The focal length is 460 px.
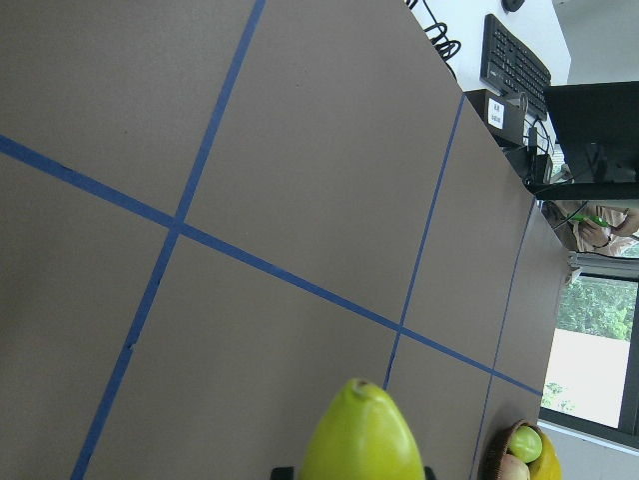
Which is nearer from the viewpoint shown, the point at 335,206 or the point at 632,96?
the point at 335,206

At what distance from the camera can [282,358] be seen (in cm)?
49.7

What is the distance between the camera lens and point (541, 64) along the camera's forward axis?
4.195 feet

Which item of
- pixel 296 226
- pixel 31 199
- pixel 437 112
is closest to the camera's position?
pixel 31 199

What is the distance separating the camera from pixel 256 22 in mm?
433

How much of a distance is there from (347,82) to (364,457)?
458 millimetres

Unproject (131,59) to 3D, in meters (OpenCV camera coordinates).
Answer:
(-0.142, -0.138, 0.350)

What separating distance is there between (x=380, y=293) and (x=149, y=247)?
0.342 meters

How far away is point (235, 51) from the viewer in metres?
0.419

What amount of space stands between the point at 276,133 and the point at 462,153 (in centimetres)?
42.0

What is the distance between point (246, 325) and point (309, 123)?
221 mm

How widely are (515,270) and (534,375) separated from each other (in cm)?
34.7

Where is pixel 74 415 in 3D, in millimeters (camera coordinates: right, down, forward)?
(-181, 128, 341)

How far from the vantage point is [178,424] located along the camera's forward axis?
1.335 ft

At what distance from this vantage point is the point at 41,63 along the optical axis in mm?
306

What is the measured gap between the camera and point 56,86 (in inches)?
12.35

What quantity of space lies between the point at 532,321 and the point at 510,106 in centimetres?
51.2

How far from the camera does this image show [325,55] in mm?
507

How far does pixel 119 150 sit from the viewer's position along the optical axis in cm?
34.9

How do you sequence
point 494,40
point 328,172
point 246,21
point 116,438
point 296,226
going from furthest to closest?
point 494,40, point 328,172, point 296,226, point 246,21, point 116,438

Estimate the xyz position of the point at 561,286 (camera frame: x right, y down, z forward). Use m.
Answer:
(0.674, 0.124, 1.289)

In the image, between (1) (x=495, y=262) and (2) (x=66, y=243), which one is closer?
(2) (x=66, y=243)

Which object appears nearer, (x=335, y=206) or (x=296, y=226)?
(x=296, y=226)
